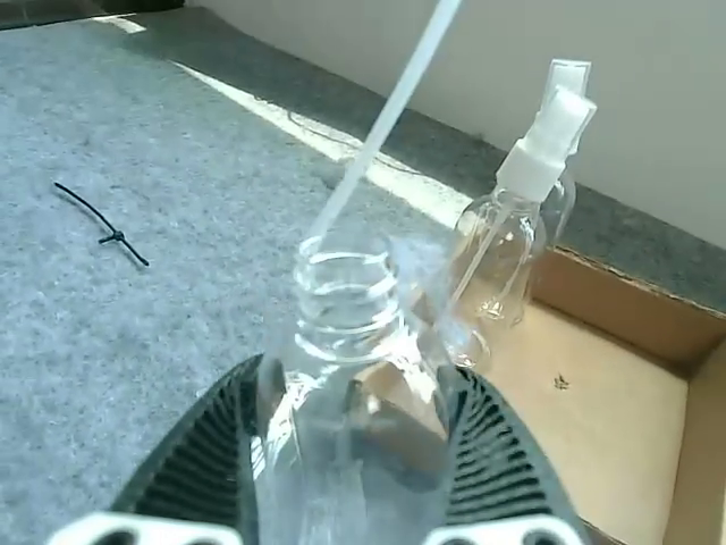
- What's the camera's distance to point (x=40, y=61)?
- 0.498 m.
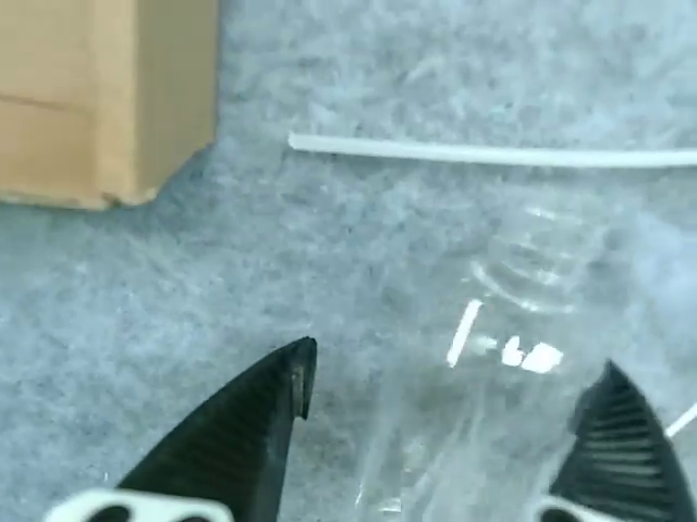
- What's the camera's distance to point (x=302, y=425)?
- 0.143 m.
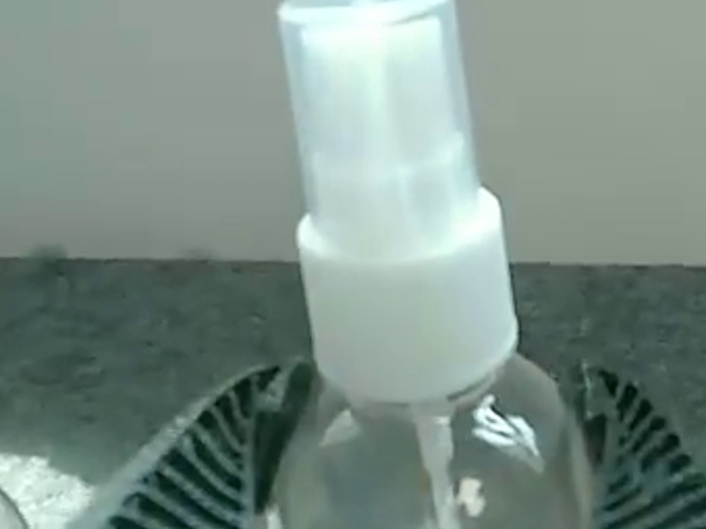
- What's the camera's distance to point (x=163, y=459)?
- 0.103 m.
